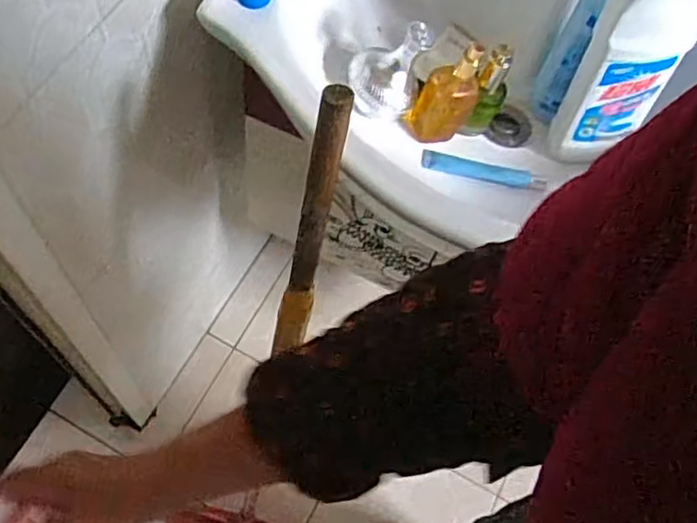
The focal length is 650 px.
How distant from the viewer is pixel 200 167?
988 millimetres

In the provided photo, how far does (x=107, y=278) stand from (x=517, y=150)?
52.2 cm

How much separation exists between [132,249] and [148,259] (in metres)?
0.058

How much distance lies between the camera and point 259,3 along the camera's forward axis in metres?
0.625

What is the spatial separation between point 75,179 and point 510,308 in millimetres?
460

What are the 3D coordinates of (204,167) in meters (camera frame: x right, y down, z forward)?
(-0.226, -0.143, 0.990)

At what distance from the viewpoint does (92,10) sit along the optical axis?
537 millimetres

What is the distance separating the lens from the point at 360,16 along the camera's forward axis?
0.778 meters

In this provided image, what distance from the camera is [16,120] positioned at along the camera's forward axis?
51.0 centimetres

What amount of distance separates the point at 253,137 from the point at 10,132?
1.218 ft

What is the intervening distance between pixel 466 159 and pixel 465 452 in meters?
0.391

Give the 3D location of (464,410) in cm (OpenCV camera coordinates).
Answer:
(6.9, 9.3, 41.2)

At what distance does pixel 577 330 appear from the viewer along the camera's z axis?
35.3cm

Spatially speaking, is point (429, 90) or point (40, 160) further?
point (429, 90)

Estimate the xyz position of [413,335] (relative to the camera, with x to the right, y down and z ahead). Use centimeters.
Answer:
(3.8, 4.6, 40.8)

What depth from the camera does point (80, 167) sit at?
0.630 meters

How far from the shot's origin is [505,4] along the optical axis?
78.7 centimetres

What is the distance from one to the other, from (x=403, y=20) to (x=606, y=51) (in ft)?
0.852

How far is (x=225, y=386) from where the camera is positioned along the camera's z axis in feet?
4.432
